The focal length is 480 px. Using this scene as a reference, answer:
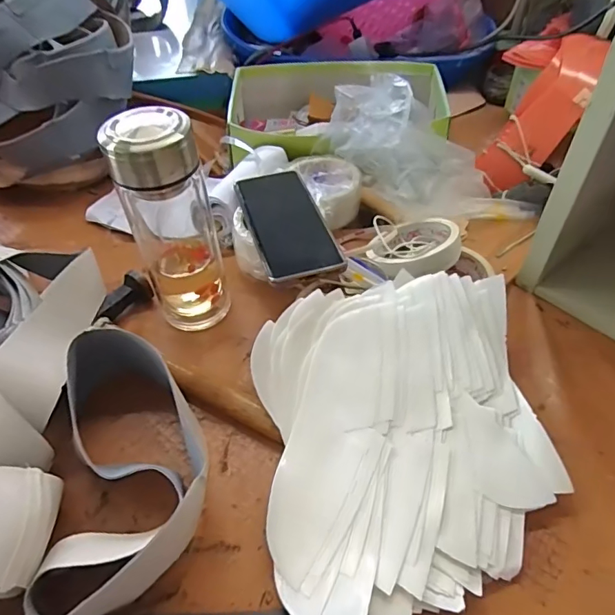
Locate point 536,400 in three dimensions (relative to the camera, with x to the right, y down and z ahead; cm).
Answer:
(19.8, 8.1, 41.4)

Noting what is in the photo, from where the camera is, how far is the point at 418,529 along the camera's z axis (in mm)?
327

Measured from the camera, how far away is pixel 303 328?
413mm

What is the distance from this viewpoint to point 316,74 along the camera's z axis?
731 millimetres

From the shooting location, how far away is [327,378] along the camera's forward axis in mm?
395

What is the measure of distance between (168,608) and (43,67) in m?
0.573

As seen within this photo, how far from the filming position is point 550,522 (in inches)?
13.82

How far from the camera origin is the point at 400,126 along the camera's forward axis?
19.71 inches

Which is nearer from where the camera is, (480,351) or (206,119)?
(480,351)

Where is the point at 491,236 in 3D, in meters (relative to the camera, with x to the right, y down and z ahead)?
(0.211, -0.082, 0.553)

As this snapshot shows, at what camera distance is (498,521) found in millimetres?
335

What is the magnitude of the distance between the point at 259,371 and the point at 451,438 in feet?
0.525

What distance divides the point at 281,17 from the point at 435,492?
0.711m

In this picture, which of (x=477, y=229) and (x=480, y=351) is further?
(x=477, y=229)

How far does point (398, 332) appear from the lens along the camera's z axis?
41.1cm

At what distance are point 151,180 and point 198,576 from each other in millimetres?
287

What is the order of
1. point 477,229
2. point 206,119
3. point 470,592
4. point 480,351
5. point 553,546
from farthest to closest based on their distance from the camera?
1. point 206,119
2. point 477,229
3. point 480,351
4. point 553,546
5. point 470,592

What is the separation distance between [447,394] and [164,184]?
0.278 metres

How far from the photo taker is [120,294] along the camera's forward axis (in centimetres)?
48.1

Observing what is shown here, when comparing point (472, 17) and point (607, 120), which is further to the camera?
point (472, 17)

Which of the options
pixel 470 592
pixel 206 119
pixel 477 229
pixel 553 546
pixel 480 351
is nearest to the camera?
pixel 470 592

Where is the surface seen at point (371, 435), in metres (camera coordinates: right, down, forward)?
(0.049, 0.098, 0.369)

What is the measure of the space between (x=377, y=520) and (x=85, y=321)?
1.010ft
